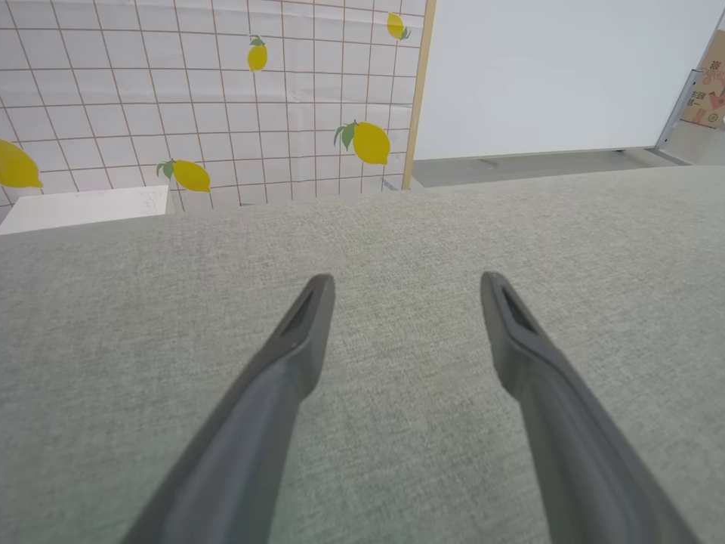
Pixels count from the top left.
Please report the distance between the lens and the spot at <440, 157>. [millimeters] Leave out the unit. 1032
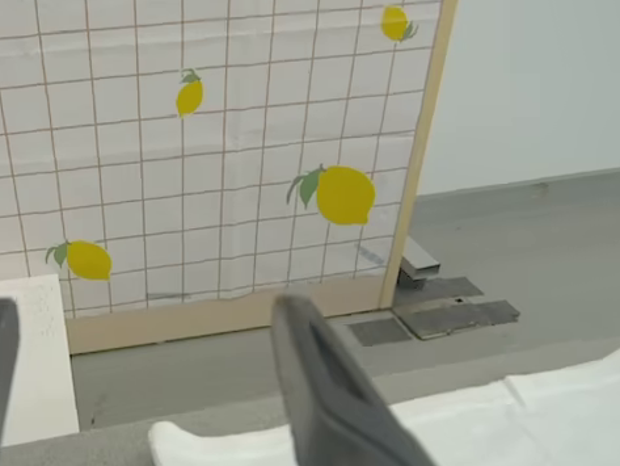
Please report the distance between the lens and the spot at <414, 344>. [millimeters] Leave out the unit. 957
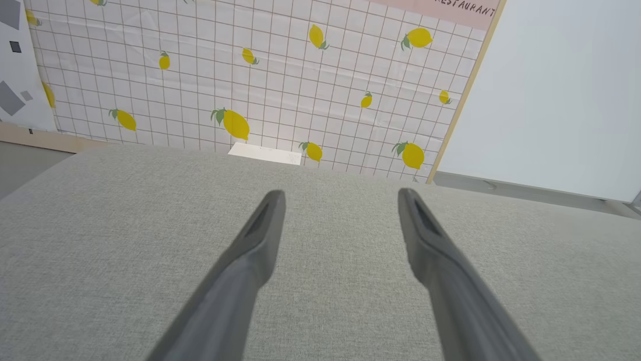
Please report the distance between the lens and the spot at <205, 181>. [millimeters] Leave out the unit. 371
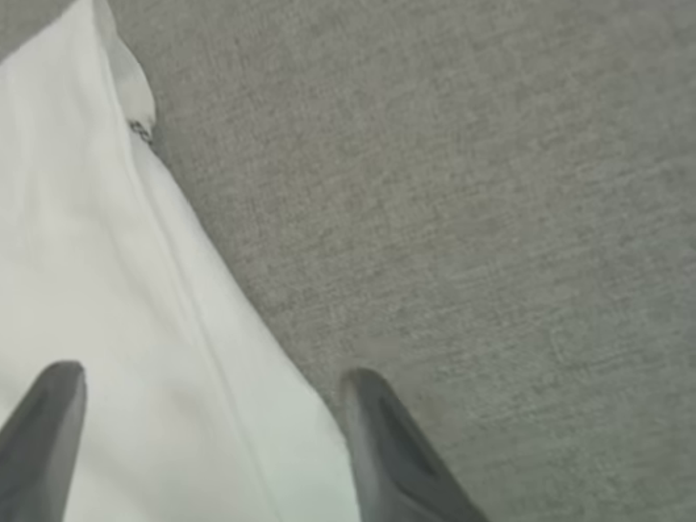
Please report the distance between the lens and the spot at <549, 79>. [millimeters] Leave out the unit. 145
